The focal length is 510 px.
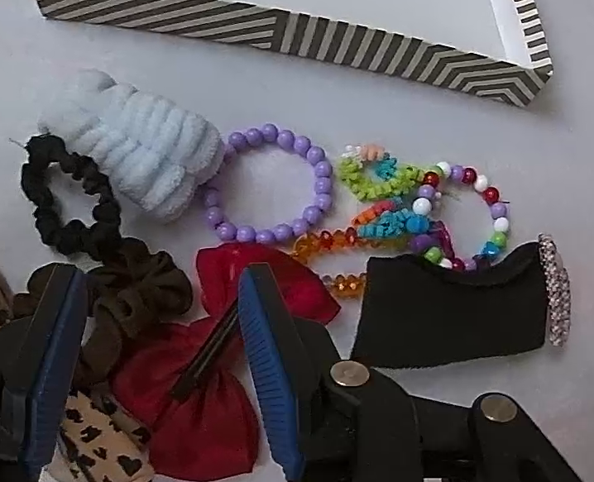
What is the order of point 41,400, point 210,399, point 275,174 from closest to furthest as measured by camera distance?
point 41,400 < point 210,399 < point 275,174

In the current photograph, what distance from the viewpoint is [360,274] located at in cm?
24.5

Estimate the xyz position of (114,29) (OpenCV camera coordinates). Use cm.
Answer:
(-10.6, -12.6, 26.9)

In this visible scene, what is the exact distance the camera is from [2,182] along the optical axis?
0.224 meters

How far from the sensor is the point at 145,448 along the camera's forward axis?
192 millimetres

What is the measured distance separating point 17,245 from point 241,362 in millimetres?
119

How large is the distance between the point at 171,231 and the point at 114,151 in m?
0.049

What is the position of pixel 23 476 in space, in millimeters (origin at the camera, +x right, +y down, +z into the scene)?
(-38, 38, 64)

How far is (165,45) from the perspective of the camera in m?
0.272

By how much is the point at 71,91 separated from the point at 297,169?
0.120 metres

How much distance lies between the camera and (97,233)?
0.655ft

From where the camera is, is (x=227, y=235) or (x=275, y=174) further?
(x=275, y=174)

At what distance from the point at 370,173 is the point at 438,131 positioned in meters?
0.059

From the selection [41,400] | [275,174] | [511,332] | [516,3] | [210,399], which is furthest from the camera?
[516,3]

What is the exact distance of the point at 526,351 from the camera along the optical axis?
241 mm

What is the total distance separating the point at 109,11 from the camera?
0.257 metres

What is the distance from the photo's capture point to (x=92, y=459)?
158mm

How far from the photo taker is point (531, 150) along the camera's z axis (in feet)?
0.998

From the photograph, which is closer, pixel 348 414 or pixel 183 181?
pixel 348 414

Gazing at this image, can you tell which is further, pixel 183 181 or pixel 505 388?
pixel 505 388

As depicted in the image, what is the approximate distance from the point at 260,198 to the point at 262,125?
0.142 feet

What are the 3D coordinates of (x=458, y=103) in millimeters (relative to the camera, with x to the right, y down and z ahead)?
(105, -80, 303)

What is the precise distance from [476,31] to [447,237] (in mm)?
176
